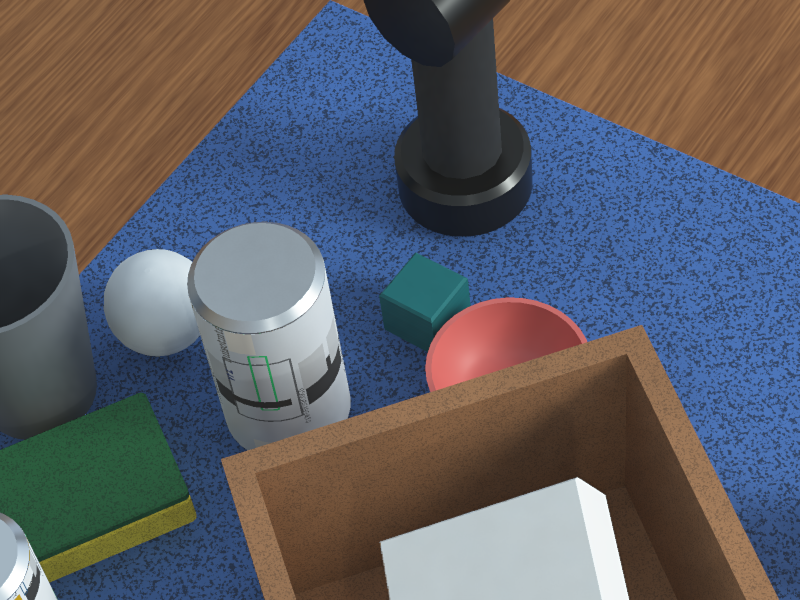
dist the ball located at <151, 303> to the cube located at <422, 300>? 14.0 cm
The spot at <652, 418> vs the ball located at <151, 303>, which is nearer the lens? the spot at <652, 418>
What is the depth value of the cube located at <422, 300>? 100.5 cm
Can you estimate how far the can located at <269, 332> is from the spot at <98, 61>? 125.3 cm
